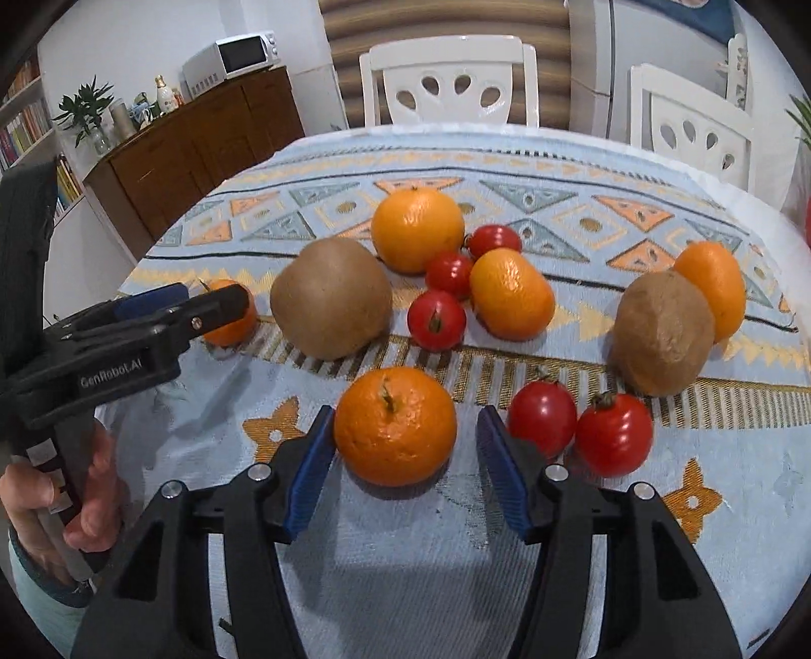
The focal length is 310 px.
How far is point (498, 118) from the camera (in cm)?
49.8
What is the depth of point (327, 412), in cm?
11.0
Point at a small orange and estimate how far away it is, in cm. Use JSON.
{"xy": [395, 417], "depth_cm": 9.6}
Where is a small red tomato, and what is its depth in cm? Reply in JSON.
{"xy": [615, 431], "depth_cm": 8.9}
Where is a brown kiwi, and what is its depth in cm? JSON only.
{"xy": [330, 300], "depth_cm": 13.3}
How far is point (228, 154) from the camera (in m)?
1.074
